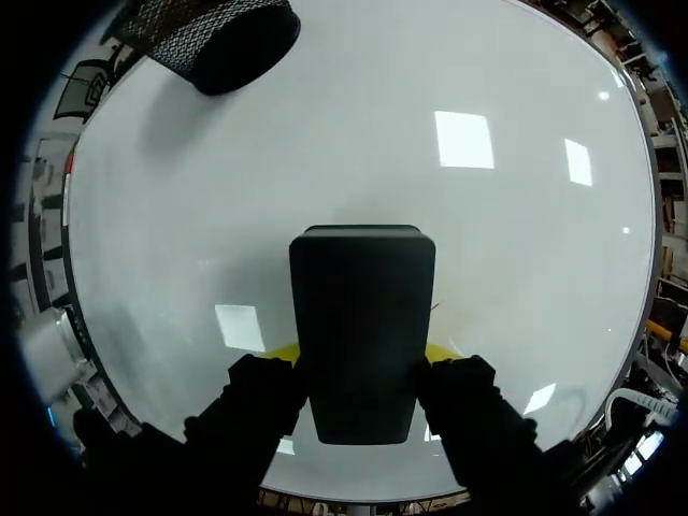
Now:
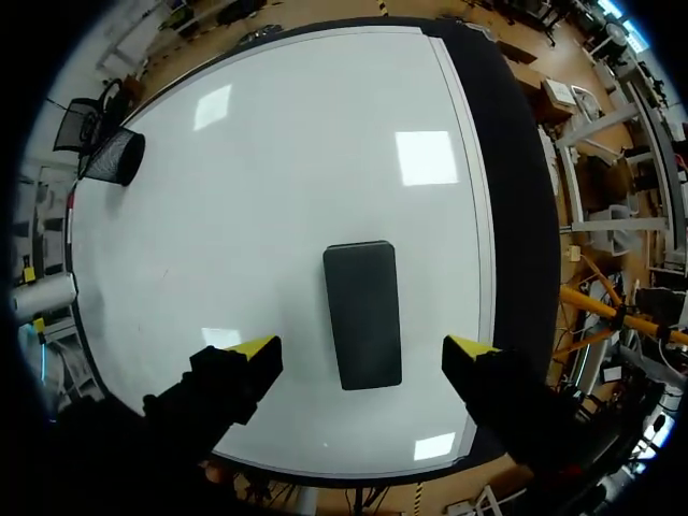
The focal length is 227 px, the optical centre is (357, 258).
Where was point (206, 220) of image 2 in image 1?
[548, 222]
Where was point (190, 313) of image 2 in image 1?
hidden
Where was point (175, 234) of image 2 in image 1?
[479, 233]
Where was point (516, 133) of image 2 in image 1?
out of view
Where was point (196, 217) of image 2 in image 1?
[530, 211]
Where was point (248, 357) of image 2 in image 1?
on the gripper
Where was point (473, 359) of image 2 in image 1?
on the gripper
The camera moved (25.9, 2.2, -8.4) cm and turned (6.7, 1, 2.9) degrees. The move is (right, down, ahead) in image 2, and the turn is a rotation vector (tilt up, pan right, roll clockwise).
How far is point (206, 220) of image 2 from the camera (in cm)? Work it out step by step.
Match in image 1: (548, 222)
Lens distortion: too large to triangulate
Depth by eye ≈ 18.6 cm
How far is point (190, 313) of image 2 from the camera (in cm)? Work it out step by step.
Match in image 1: hidden, so can't triangulate
Depth by eye ≈ 19.4 cm
